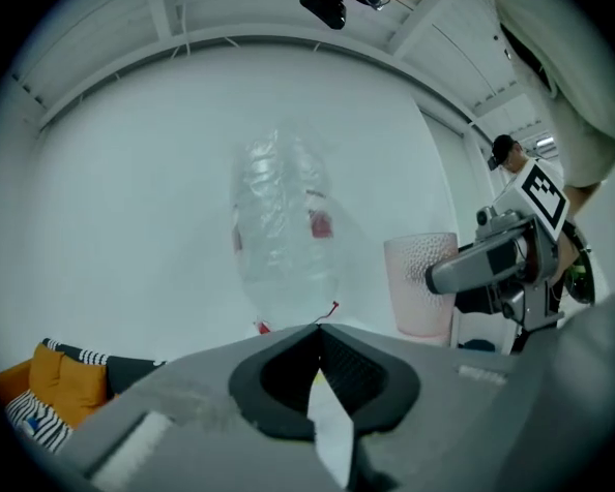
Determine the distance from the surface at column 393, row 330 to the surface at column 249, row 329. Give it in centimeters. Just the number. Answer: 73.7
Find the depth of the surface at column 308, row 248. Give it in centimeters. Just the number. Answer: 31.6
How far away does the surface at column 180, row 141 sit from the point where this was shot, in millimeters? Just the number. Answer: 587
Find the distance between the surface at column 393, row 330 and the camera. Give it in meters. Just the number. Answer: 0.731
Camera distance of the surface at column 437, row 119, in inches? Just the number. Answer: 49.2
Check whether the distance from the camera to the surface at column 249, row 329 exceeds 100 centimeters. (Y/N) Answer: N.
